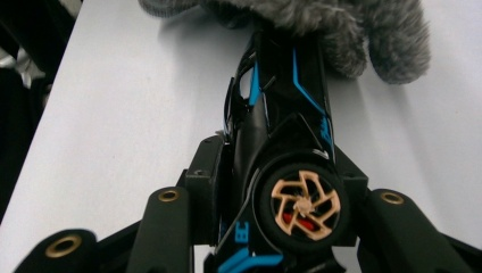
Q1. Planning a pinch grasp: is the wheel narrower than the 0.41 inches finger gap?
A1. no

Q2. At what distance from the camera does the wheel appear? Roughly is fine. Tell me briefly.
A2. Somewhere near 2 inches.

